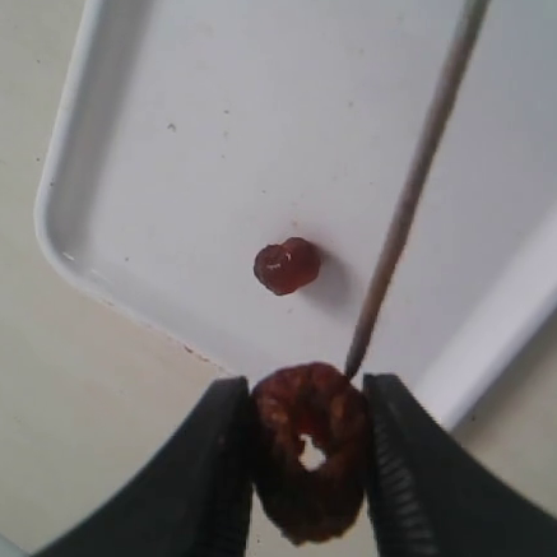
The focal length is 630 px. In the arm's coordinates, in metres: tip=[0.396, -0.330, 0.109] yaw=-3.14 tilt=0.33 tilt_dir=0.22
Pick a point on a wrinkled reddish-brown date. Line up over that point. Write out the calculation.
Wrinkled reddish-brown date: at (305, 399)
Where the gripper would land: (304, 422)
Gap right in the picture: about 0.002 m
Gap up in the picture: about 0.010 m
Picture right, in the arm's axes = (cos(yaw), sin(yaw)) = (cos(-3.14), sin(-3.14)) = (-1.000, -0.002)
Picture up, in the arm's axes = (-sin(yaw), cos(yaw)) = (0.002, -1.000)
Move = gap right * picture right + gap up * picture up = 0.002 * (-1.000, -0.002) + 0.010 * (0.002, -1.000) = (-0.002, -0.010) m
New position = tip + move = (0.396, -0.330) + (-0.002, -0.010) = (0.394, -0.340) m
Distance to move = sqrt((-0.002)^2 + (-0.010)^2) = 0.010 m
Lined up before the move (within 0.02 m)? 0.010 < 0.02, so yes
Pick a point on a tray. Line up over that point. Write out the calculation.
Tray: at (240, 115)
Where the gripper would land: (304, 422)
Gap right in the picture: about -0.064 m
Gap up in the picture: about 0.030 m
Picture right, in the arm's axes = (cos(yaw), sin(yaw)) = (cos(-3.14), sin(-3.14)) = (-1.000, -0.002)
Picture up, in the arm's axes = (-sin(yaw), cos(yaw)) = (0.002, -1.000)
Move = gap right * picture right + gap up * picture up = -0.064 * (-1.000, -0.002) + 0.030 * (0.002, -1.000) = (0.064, -0.030) m
New position = tip + move = (0.396, -0.330) + (0.064, -0.030) = (0.460, -0.360) m
Distance to move = sqrt(0.064^2 + (-0.030)^2) = 0.071 m
Lined up before the move (within 0.02 m)? 0.071 >= 0.02, so no
